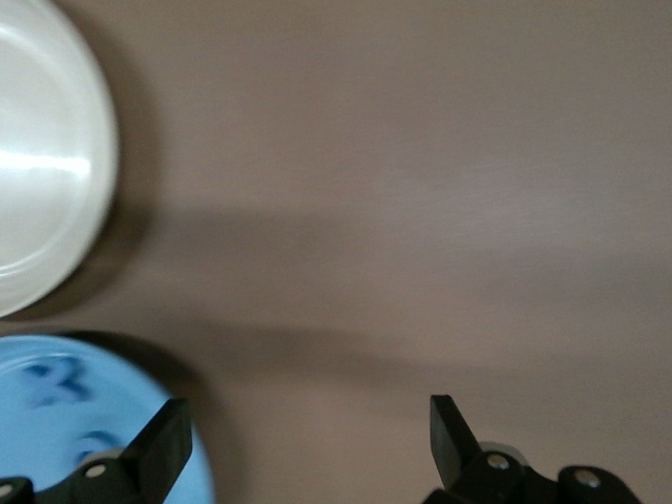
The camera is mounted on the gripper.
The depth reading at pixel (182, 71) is 236 mm.
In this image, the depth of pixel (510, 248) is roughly 241 mm.
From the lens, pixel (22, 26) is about 232 mm away.
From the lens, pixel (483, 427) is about 250 mm away.
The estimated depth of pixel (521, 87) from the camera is 234 mm.
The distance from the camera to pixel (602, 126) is 234 mm.
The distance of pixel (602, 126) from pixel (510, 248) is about 88 mm.
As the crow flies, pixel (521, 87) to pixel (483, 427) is 205 mm.
